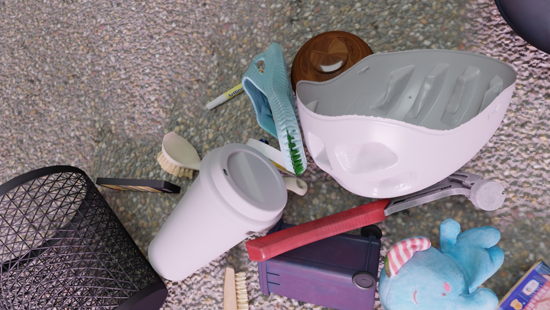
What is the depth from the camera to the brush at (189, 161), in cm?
63.6
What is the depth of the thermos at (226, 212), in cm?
57.0
